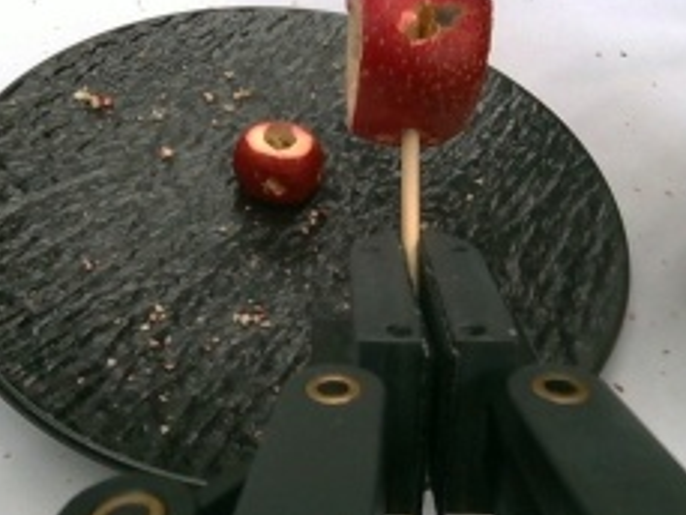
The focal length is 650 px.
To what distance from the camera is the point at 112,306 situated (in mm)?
173

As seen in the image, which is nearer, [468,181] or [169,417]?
[169,417]

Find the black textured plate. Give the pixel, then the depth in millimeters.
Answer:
(79, 324), 166 millimeters

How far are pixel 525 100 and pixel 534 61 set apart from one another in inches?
3.12

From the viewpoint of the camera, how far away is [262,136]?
0.685 ft

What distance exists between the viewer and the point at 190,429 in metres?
0.148

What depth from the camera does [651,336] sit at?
0.209 meters

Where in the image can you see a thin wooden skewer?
(411, 196)

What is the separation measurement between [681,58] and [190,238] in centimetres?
28.3

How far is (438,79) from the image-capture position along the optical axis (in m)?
0.083

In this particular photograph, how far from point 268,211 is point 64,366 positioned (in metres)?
0.082

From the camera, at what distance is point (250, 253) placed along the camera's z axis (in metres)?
0.198

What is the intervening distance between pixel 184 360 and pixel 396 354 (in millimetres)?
104

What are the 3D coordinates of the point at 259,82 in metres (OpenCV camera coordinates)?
(-0.033, -0.069, 0.253)

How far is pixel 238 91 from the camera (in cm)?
24.8

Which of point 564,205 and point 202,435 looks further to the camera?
point 564,205

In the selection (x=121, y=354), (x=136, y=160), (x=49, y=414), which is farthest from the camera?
(x=136, y=160)

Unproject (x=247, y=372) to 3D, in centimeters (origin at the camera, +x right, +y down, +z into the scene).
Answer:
(-2.5, 3.0, 16.7)

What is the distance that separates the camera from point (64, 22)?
11.26 inches
